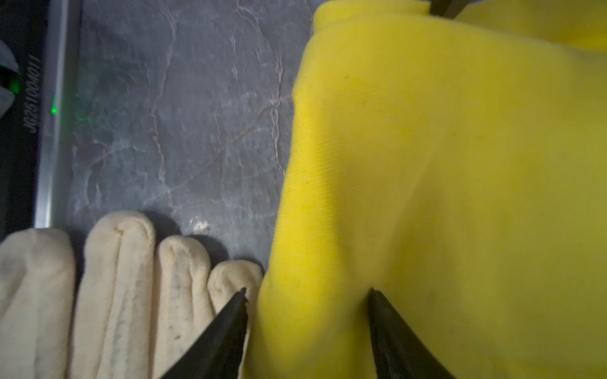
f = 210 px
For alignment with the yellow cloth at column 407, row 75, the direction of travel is right.
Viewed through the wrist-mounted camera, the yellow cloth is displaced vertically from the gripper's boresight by 8.7 centimetres up.
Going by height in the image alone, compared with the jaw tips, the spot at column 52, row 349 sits lower.
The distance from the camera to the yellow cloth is 8.9 centimetres.
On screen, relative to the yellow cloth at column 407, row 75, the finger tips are lower.
